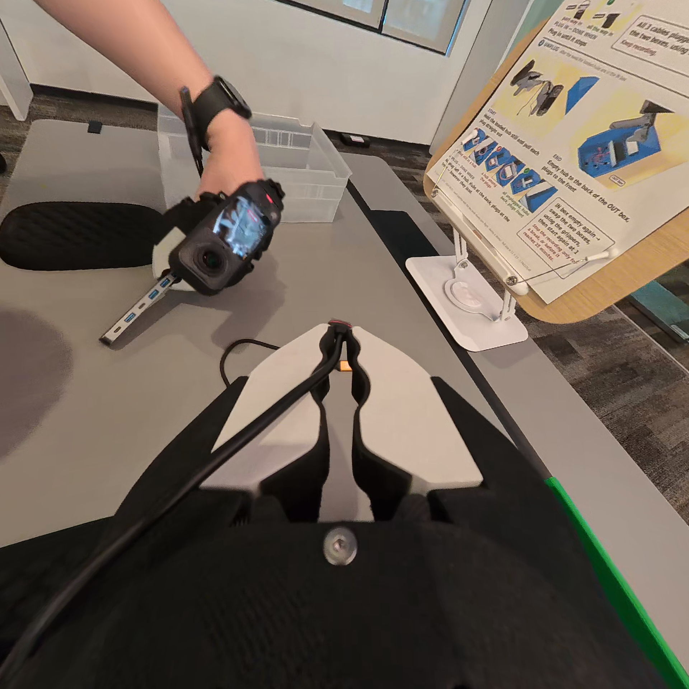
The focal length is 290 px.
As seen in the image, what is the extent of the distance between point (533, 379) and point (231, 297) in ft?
1.573

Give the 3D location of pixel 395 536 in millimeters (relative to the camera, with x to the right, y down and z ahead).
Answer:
(9, 34, 52)

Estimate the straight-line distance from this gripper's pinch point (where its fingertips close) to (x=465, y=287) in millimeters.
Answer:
468

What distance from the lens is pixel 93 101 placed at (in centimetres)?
209.1

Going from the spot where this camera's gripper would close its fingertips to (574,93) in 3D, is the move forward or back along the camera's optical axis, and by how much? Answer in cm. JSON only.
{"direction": "forward", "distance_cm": 18.0}

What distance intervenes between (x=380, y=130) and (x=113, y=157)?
10.207 feet

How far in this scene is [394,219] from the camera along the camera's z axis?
2.131ft

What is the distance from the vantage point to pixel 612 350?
1837 millimetres

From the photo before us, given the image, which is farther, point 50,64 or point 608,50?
point 50,64

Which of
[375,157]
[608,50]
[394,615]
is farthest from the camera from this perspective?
[375,157]

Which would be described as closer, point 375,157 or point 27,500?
point 27,500

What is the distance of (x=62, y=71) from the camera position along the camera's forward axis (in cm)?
192.0

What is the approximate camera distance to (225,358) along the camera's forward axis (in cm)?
35.1

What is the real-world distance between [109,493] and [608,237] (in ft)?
1.748

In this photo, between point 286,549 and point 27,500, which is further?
point 27,500

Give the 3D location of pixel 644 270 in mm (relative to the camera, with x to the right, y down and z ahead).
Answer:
(288, -71, 277)

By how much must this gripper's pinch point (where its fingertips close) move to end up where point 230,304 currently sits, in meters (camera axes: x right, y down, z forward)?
(-0.156, -0.049, 0.255)

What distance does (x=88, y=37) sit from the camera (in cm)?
26.2

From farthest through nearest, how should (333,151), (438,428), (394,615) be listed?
(333,151) > (438,428) > (394,615)

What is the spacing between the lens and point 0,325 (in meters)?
0.309

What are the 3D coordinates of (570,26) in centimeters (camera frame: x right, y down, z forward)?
(26.0, -36.7, 33.3)

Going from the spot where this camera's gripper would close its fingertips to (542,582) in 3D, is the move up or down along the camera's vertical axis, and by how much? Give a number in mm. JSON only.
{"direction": "down", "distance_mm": 45}

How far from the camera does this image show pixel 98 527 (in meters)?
0.223

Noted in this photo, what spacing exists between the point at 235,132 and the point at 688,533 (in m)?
0.713

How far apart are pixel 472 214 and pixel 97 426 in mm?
506

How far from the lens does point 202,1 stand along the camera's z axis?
189.2cm

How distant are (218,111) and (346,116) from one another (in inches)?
121.74
